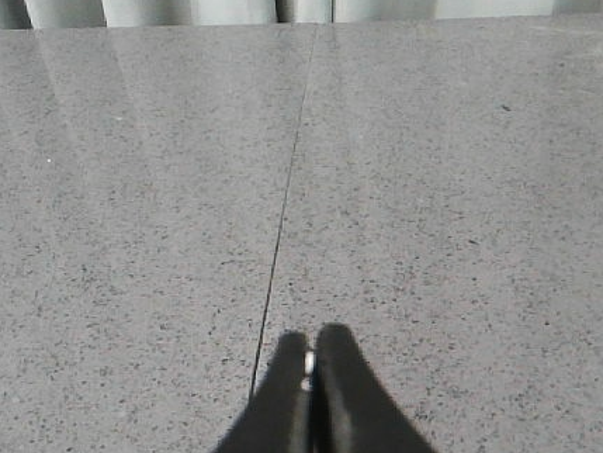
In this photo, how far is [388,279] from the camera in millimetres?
411

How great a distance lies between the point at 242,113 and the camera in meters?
0.583

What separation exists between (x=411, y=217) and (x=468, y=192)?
4.8 centimetres

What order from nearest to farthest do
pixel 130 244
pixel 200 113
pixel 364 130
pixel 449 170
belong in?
pixel 130 244, pixel 449 170, pixel 364 130, pixel 200 113

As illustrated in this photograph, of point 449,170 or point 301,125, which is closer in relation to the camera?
point 449,170

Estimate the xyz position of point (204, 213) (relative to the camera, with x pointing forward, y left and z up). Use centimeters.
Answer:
(47.4, 6.6, 0.9)

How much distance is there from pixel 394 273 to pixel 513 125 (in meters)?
0.194

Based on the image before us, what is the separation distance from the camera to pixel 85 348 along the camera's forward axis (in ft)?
1.266

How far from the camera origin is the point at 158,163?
0.528 meters

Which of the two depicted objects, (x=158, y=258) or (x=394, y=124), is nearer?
(x=158, y=258)

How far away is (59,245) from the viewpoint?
1.502ft

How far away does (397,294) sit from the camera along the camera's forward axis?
1.316ft

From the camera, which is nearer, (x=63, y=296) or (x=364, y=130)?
(x=63, y=296)

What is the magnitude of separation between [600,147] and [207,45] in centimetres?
38.8

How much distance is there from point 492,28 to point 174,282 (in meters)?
0.437

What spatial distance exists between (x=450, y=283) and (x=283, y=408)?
0.330 meters

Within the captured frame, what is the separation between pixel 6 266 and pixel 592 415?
1.143ft

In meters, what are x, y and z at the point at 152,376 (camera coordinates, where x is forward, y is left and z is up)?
(0.367, 0.077, -0.078)

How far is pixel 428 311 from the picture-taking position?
38.8 centimetres

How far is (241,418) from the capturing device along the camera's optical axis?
0.087 metres

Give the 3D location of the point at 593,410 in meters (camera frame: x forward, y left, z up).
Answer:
(0.332, -0.138, -0.086)

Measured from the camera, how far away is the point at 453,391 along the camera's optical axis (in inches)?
13.62

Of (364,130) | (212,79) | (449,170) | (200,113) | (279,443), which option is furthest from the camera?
(212,79)
